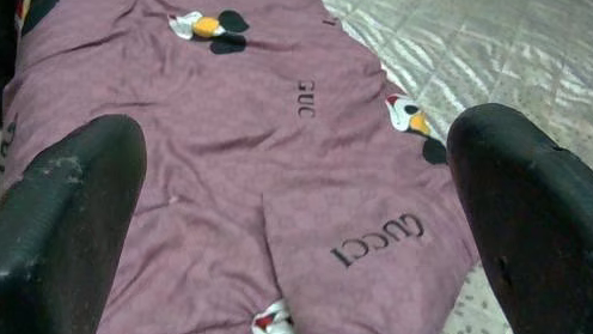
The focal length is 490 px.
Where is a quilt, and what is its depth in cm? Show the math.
Location: (240, 101)
Endpoints: (2, 112), (422, 112)
Apparent size = 422 - 2 = 420 px
True size ≈ 54.3 cm
Depth = focal length * true size / apparent size = 490 * 54.3 / 420 = 63.4 cm
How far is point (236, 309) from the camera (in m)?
0.400
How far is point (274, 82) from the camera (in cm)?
65.7
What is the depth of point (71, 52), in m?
0.655
